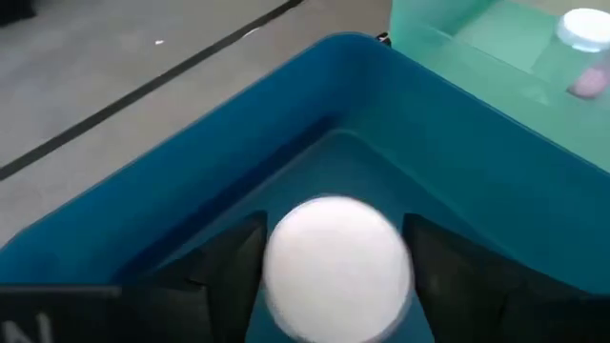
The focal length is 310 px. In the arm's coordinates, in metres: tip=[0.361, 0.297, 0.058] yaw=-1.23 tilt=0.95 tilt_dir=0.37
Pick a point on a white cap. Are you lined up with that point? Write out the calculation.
White cap: pixel (337, 276)
Spot straight below the gripper: (336, 228)
Error right in the image ≈ -0.001 m
Error up in the image ≈ -0.020 m
Image right, in the arm's axes = (cos(yaw), sin(yaw)) = (cos(-1.23), sin(-1.23)) = (0.334, -0.942)
Image up, in the arm's axes = (-sin(yaw), cos(yaw)) = (0.942, 0.334)
Move = error right × image right + error up × image up = -0.001 × (0.334, -0.942) + (-0.020) × (0.942, 0.334) = (-0.019, -0.006) m
Target = tip + move = (0.361, 0.297) + (-0.019, -0.006) = (0.342, 0.291) m
Length of the move = √((-0.019)² + (-0.006)²) = 0.01992 m
Lined up (within 0.02 m)? 0.01992 < 0.02, so yes
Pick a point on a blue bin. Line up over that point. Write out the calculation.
Blue bin: pixel (353, 125)
Spot straight below the gripper: (336, 228)
Error right in the image ≈ 0.018 m
Error up in the image ≈ 0.099 m
Image right, in the arm's axes = (cos(yaw), sin(yaw)) = (cos(-1.23), sin(-1.23)) = (0.334, -0.942)
Image up, in the arm's axes = (-sin(yaw), cos(yaw)) = (0.942, 0.334)
Move = error right × image right + error up × image up = 0.018 × (0.334, -0.942) + 0.099 × (0.942, 0.334) = (0.099, 0.016) m
Target = tip + move = (0.361, 0.297) + (0.099, 0.016) = (0.460, 0.313) m
Length of the move = √(0.099² + 0.016²) = 0.100 m
Lined up already (within 0.02 m)? 0.100 ≥ 0.02, so no
